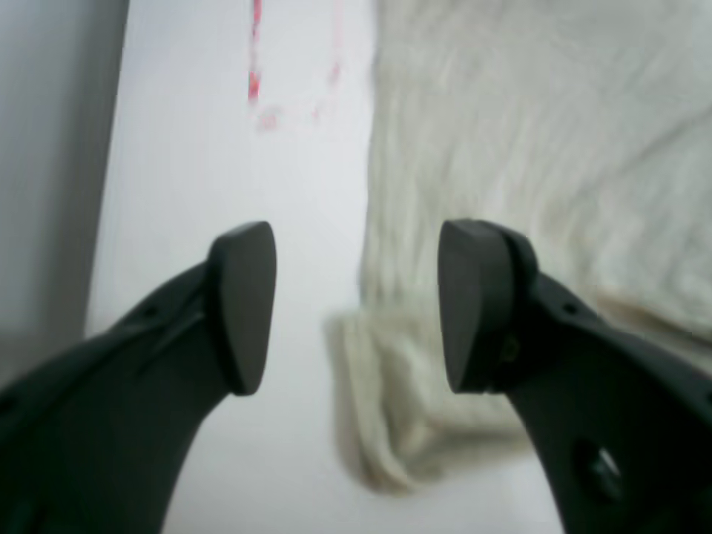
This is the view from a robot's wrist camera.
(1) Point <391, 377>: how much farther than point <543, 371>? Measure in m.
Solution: 0.204
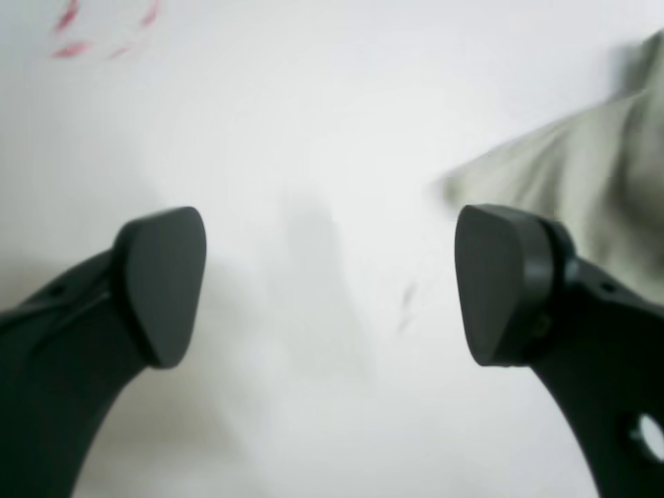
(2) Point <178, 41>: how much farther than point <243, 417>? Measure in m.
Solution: 0.124
